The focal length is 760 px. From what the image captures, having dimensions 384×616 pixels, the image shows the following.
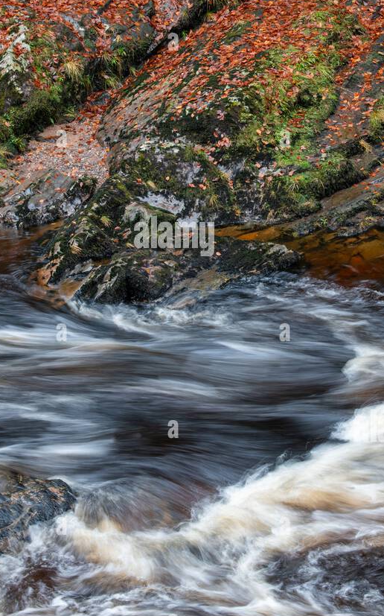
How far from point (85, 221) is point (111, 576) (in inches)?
234

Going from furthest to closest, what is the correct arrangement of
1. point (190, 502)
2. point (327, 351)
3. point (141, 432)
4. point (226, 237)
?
point (226, 237)
point (327, 351)
point (141, 432)
point (190, 502)

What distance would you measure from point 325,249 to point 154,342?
278cm

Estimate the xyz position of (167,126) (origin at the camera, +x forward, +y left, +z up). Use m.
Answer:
(11.36, 0.37, 2.74)

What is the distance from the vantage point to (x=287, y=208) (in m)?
10.7

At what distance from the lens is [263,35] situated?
40.7 feet

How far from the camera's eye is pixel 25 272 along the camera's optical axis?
34.1ft

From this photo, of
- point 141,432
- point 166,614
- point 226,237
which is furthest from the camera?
point 226,237

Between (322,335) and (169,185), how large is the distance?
3.46 meters

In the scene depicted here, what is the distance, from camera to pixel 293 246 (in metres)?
10.2

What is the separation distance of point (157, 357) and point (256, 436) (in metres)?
1.89

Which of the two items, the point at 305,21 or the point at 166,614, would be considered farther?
the point at 305,21

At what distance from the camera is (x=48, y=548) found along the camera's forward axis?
5379mm

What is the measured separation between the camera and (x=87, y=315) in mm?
9394

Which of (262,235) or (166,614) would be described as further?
(262,235)

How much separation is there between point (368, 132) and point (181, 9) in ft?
14.8

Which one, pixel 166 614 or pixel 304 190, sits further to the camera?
pixel 304 190

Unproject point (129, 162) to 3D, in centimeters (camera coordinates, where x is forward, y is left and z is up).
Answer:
(1108, 92, 215)

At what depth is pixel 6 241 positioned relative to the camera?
11.2 meters

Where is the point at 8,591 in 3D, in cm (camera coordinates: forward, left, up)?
(512, 122, -188)

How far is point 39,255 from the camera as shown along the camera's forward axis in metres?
10.8

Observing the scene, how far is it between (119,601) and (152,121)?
818 centimetres

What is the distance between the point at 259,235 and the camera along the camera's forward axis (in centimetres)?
1048
